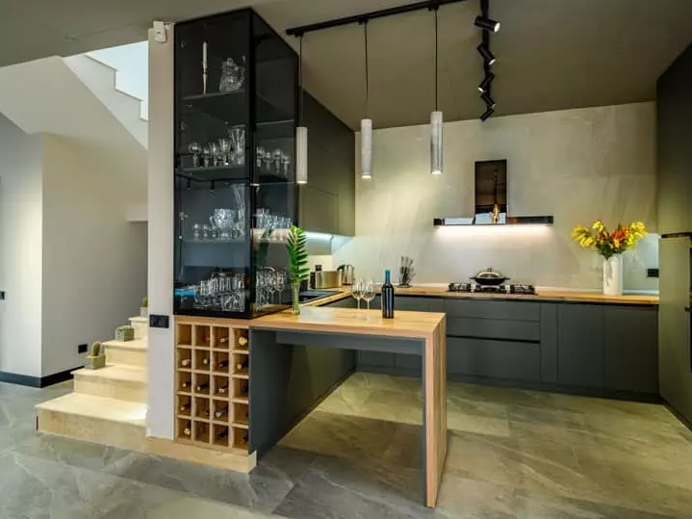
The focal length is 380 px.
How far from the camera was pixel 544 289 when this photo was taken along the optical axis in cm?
414

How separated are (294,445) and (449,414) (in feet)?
4.41

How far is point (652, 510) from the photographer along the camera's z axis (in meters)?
1.90

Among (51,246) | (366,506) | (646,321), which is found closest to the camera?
(366,506)

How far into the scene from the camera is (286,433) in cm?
289

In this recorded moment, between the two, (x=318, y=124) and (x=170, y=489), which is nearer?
(x=170, y=489)

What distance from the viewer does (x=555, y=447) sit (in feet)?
8.50

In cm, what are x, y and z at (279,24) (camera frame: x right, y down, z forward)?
(-45, -162, 265)

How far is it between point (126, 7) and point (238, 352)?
2.25 metres

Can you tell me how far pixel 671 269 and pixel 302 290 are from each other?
337 cm

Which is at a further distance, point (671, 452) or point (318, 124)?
point (318, 124)

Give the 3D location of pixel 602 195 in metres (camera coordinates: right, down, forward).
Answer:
(2.78, -0.69, 3.92)

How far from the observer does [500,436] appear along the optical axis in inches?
109

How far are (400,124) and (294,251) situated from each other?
275 centimetres

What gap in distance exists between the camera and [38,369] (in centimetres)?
401

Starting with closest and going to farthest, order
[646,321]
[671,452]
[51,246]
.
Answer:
[671,452] < [646,321] < [51,246]

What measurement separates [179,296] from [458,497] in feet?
7.06

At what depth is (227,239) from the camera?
8.70ft

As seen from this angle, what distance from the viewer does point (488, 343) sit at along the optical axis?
381 cm

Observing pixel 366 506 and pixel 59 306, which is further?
pixel 59 306

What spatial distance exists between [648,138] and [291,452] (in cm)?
452

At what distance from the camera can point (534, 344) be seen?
364 cm

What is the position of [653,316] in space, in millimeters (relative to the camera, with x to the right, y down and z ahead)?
(2791, 514, 3227)
